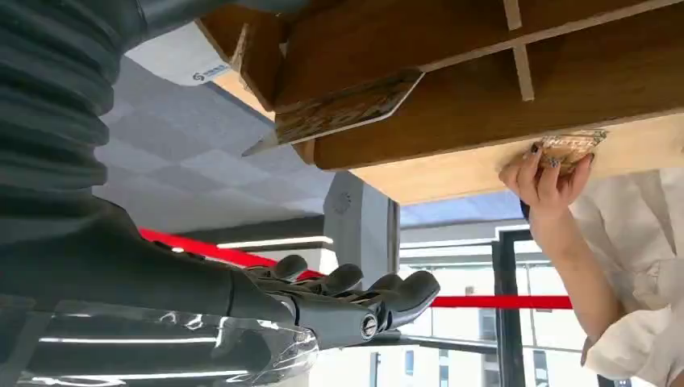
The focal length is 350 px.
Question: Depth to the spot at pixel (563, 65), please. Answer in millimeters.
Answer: Around 128 mm.

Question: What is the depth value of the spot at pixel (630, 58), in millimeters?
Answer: Around 119 mm.

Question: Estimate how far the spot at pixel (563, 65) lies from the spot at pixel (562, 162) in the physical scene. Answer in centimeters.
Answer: Around 36.2 cm.

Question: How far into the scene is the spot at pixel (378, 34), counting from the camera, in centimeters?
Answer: Around 13.9 cm.

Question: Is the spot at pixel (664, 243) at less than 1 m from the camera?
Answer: Yes.

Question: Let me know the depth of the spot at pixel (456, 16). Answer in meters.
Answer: Around 0.124 m.

